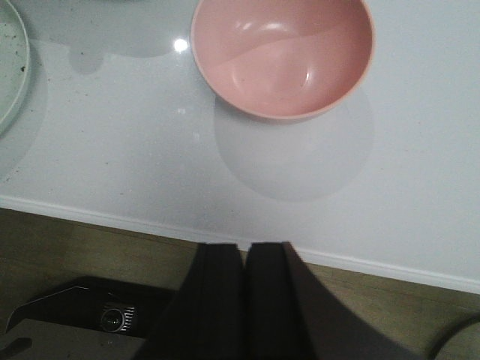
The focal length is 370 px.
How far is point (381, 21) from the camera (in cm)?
34.2
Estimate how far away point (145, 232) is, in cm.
29.3
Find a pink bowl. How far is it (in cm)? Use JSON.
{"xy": [282, 59], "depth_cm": 32.0}
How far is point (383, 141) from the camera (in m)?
0.312
